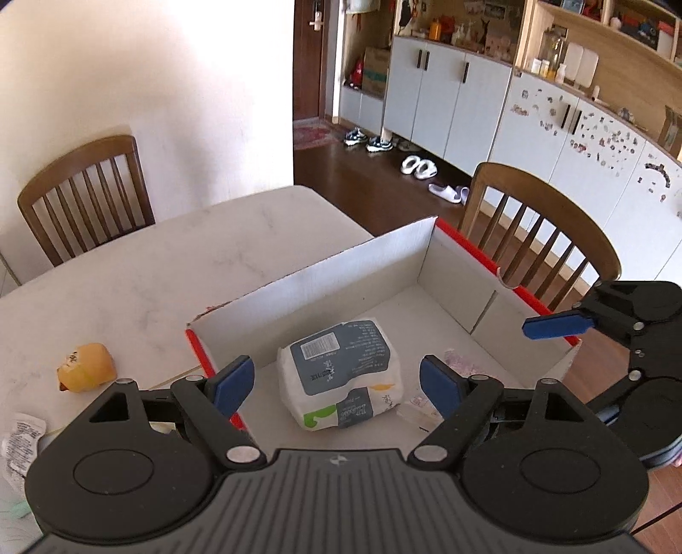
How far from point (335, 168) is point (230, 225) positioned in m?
1.848

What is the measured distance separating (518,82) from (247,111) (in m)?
1.404

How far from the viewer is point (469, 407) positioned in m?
0.077

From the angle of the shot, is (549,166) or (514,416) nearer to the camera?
(514,416)

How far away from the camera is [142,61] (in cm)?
66.2

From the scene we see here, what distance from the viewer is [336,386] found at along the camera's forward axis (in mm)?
257

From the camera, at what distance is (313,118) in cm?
284.4

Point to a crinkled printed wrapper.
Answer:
(19,435)

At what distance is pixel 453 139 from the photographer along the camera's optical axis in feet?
6.029

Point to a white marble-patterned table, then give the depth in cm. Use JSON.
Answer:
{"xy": [141, 273], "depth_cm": 39.3}

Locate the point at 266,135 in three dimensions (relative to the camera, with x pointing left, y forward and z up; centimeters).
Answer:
(27.4, 111.4, 56.8)

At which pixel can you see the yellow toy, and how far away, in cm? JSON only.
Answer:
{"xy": [85, 372], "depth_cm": 24.6}

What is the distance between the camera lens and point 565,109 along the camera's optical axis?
3.656ft

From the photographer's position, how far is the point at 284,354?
27.5 centimetres

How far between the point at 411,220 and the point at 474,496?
1.813 metres

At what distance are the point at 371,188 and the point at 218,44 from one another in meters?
1.381

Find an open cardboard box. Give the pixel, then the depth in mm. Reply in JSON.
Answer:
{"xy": [341, 277], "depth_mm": 298}

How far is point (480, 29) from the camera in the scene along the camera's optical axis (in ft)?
4.797

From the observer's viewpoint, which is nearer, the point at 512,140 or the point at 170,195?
the point at 170,195

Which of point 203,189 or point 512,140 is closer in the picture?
point 203,189

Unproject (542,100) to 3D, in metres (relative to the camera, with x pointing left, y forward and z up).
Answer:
(-1.064, 1.199, 0.947)
